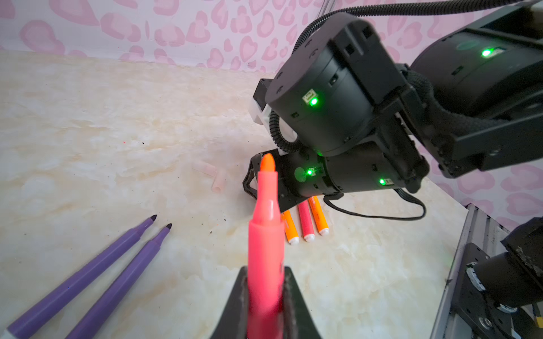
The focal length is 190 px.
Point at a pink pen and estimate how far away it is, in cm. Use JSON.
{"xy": [270, 295], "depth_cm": 6.4}
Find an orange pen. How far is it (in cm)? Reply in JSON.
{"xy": [319, 218], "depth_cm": 29.7}
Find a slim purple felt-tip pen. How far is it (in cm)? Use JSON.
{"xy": [55, 300], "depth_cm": 15.0}
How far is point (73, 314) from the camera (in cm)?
15.7
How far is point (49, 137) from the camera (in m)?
0.254
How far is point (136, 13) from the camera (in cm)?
43.8
